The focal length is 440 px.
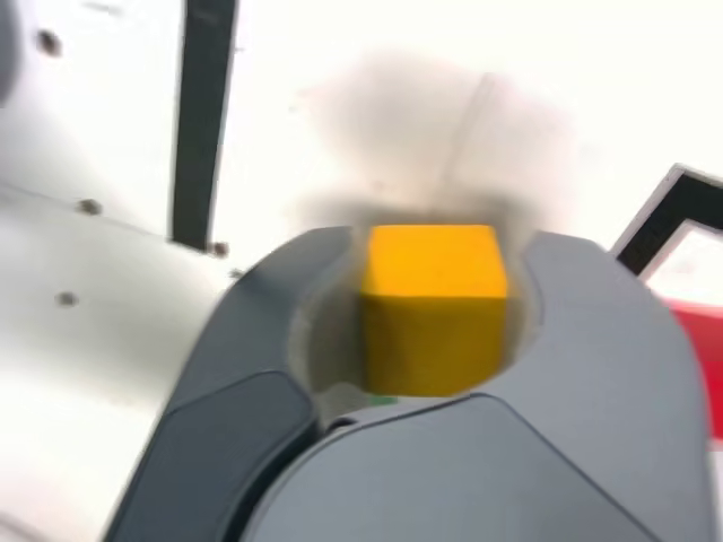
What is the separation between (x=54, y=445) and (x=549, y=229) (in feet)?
1.226

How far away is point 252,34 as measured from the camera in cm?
16.0

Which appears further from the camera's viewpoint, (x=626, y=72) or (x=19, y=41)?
(x=19, y=41)

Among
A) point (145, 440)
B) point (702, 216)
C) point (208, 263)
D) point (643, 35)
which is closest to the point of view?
point (643, 35)

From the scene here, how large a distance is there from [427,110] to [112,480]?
0.364 metres

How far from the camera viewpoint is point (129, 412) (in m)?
0.295

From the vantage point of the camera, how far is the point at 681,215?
0.173 metres

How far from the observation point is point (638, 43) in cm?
14.5

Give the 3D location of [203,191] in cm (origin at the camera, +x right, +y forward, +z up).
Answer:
(-6.9, 19.7, 3.6)

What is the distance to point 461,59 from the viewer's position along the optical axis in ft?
0.508

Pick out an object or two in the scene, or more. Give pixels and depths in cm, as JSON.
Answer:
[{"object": "yellow cube", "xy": [435, 311], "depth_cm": 11.9}]

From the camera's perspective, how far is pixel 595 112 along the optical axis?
0.158m

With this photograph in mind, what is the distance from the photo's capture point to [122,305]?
24.2cm

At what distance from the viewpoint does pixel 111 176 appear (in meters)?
0.200

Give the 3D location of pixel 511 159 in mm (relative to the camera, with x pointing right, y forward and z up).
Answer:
(60, 171, 44)

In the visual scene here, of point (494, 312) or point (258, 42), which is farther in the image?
point (258, 42)

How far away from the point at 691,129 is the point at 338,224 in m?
0.138

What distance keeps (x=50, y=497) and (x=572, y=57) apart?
0.488 m
